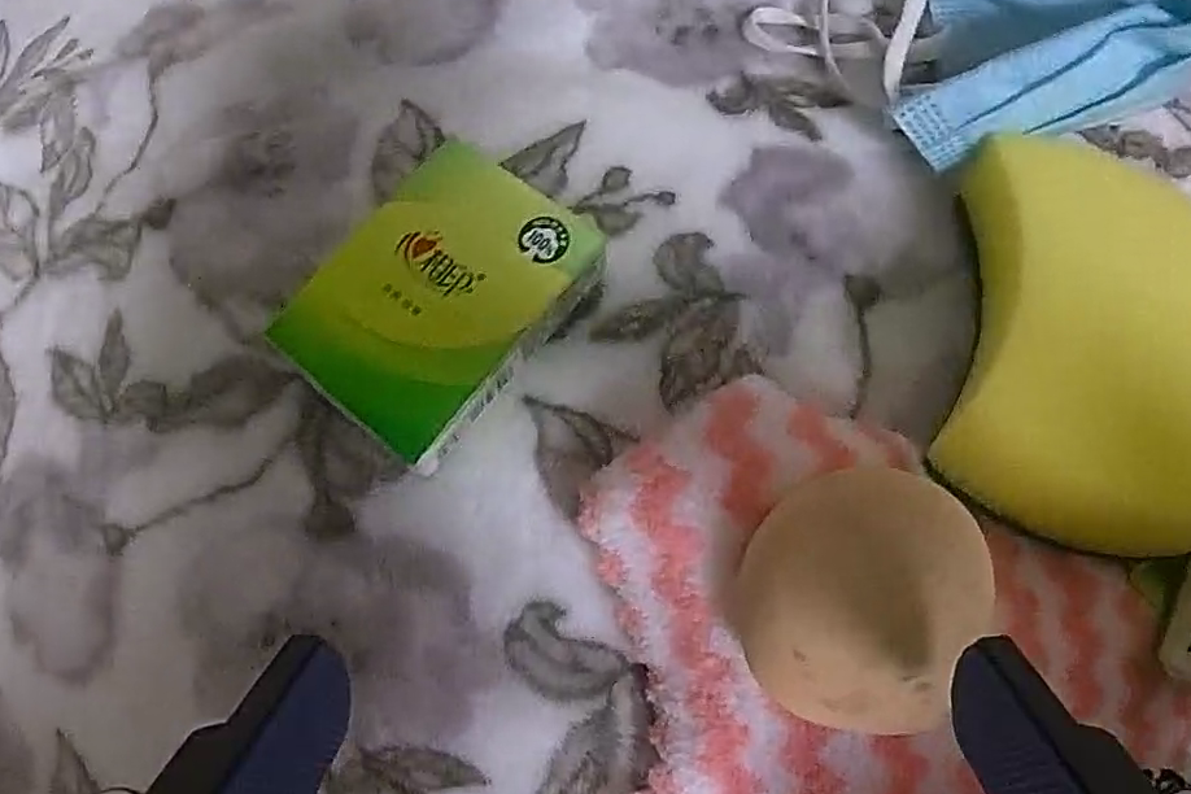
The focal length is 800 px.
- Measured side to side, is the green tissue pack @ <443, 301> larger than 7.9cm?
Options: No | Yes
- No
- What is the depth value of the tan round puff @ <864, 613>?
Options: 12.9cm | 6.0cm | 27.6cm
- 12.9cm
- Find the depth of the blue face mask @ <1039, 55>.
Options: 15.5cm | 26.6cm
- 15.5cm
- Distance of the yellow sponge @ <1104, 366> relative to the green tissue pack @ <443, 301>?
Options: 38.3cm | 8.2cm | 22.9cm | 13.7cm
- 13.7cm
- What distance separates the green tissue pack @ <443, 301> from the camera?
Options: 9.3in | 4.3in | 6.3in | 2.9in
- 6.3in
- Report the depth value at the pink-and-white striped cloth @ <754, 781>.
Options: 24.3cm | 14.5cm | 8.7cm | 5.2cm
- 14.5cm
